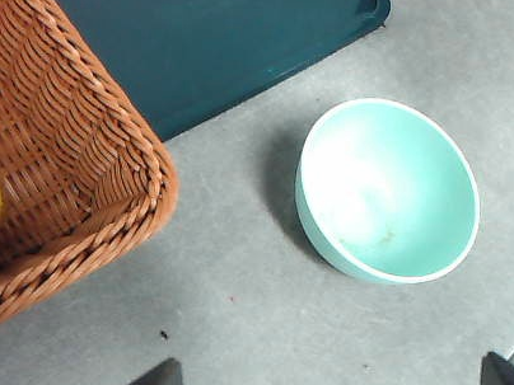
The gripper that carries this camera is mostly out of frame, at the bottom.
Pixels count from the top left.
To be in line with the wicker basket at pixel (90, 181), the fingertips should slide 13 cm left.
The remaining forward travel before the fingers are even with the wicker basket is 20 cm.
